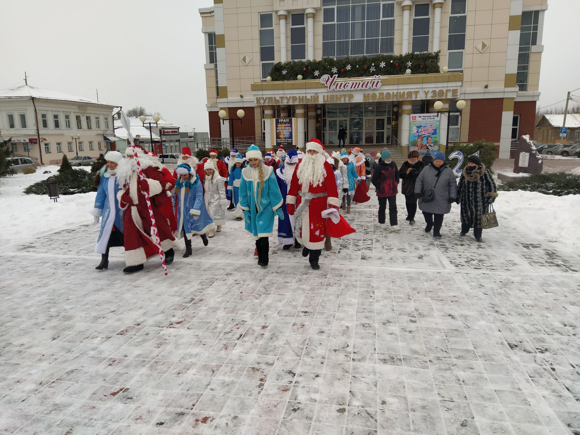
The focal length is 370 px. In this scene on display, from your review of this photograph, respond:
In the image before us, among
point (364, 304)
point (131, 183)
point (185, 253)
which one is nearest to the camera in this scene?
point (364, 304)

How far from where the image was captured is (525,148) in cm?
1767

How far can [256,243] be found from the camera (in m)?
6.04

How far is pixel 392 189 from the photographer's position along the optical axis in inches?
334

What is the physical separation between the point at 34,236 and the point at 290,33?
25.4 m

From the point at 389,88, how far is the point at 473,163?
60.8ft

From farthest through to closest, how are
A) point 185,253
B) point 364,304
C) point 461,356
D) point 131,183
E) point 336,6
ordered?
point 336,6 → point 185,253 → point 131,183 → point 364,304 → point 461,356

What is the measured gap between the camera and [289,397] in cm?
292

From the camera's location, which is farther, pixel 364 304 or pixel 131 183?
pixel 131 183

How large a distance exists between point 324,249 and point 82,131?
49.0m

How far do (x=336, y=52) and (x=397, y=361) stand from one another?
2839cm

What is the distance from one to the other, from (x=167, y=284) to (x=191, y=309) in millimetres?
1051

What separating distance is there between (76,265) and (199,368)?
13.8 ft

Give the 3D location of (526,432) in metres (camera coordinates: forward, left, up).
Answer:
(2.52, -1.59, -1.45)

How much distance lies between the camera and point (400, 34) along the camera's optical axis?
88.6ft

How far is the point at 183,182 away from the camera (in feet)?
22.7

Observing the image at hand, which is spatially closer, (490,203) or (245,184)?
(245,184)

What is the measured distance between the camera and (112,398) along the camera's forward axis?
295 cm

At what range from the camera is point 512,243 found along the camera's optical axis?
723 centimetres

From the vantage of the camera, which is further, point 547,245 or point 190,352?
point 547,245

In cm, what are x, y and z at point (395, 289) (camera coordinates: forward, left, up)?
(503, -142, -96)

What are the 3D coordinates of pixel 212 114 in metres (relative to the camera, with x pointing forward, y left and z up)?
(32.66, 6.78, 8.99)

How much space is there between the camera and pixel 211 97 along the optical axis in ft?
108
